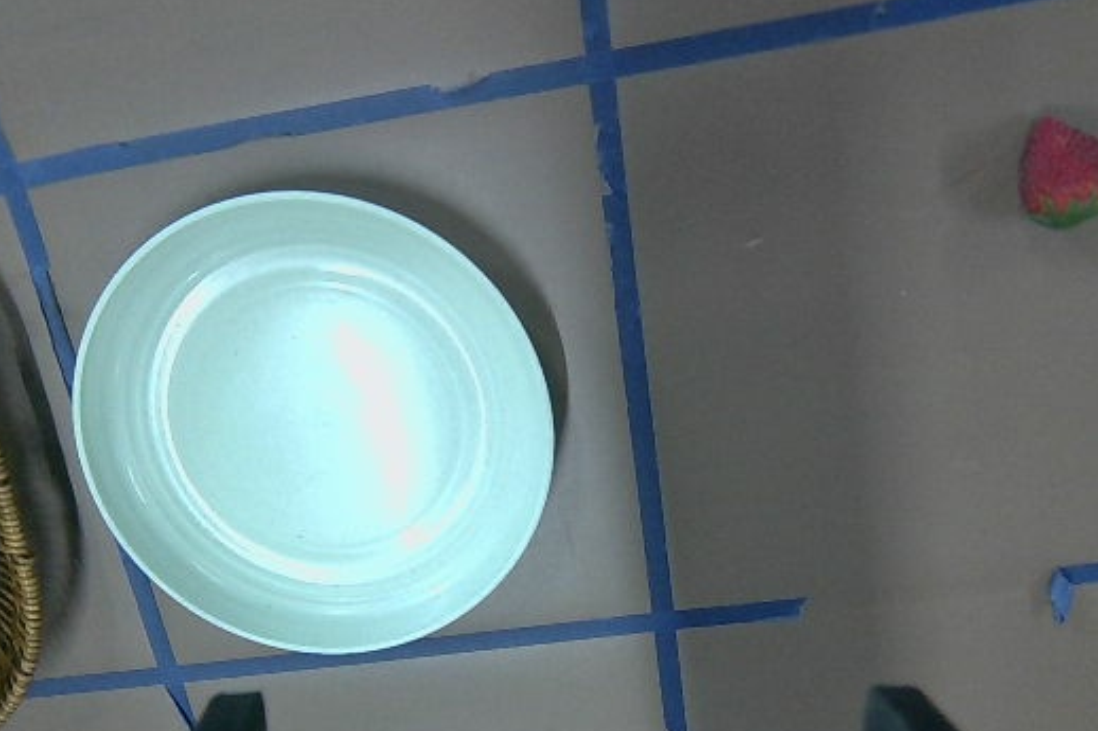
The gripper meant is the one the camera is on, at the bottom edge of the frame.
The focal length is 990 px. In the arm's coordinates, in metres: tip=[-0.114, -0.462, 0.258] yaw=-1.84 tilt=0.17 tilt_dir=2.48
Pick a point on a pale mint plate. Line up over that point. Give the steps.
Pale mint plate: at (316, 431)
Going straight down, the gripper lands at: (572, 341)
Error right in the image ≈ -0.108 m
Error up in the image ≈ -0.037 m
Image right, in the arm's axes = (cos(yaw), sin(yaw)) = (cos(-1.84), sin(-1.84)) = (-0.266, -0.964)
Image up, in the arm's axes = (-sin(yaw), cos(yaw)) = (0.964, -0.266)
Move = error right × image right + error up × image up = -0.108 × (-0.266, -0.964) + (-0.037) × (0.964, -0.266) = (-0.007, 0.114) m
Goal = tip + move = (-0.114, -0.462) + (-0.007, 0.114) = (-0.121, -0.348) m
Distance to move = √((-0.007)² + 0.114²) = 0.114 m
Lined up before the move (within 0.02 m)? 0.114 ≥ 0.02, so no
